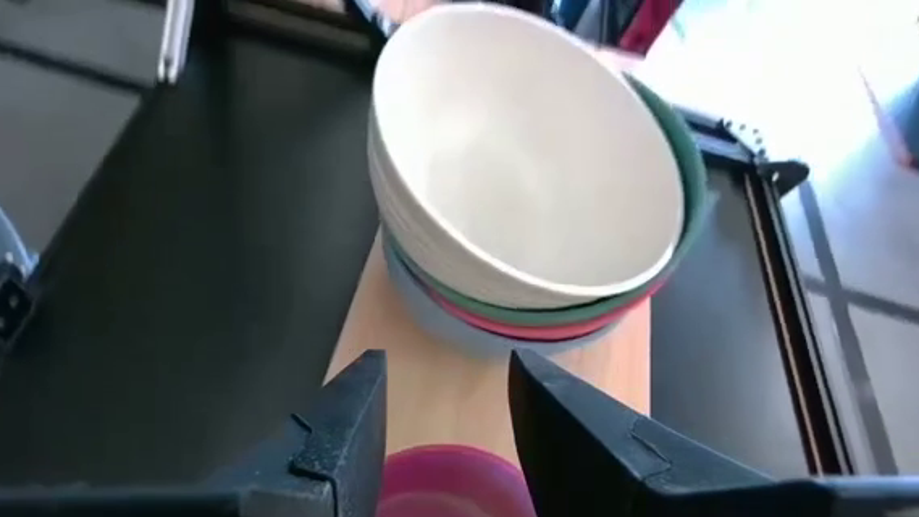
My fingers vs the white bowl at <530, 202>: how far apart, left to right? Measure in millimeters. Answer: 57 to the right
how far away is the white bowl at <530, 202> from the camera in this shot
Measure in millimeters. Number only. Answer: 301
